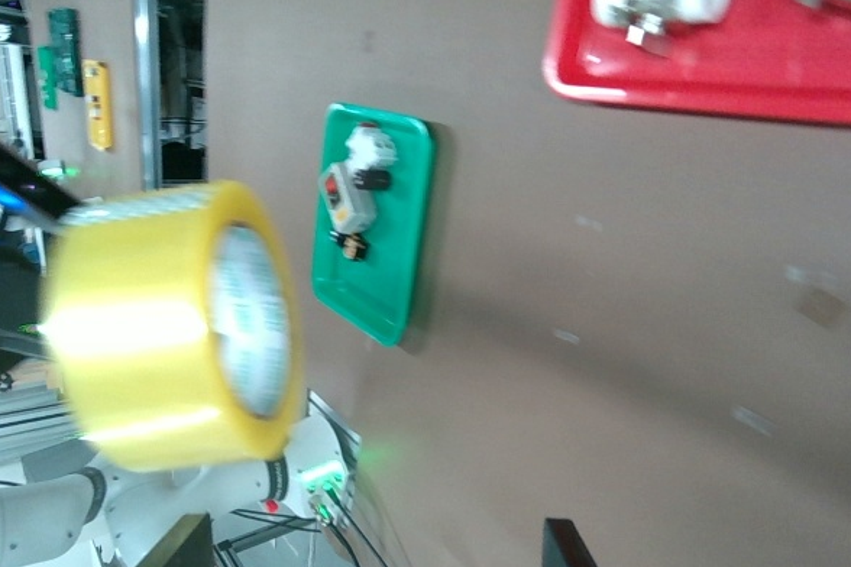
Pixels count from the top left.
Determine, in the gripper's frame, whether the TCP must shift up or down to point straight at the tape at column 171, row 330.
Up
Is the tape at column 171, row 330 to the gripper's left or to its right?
Left
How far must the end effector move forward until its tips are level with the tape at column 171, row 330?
0.4 in
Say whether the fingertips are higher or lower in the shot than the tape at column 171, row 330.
Lower
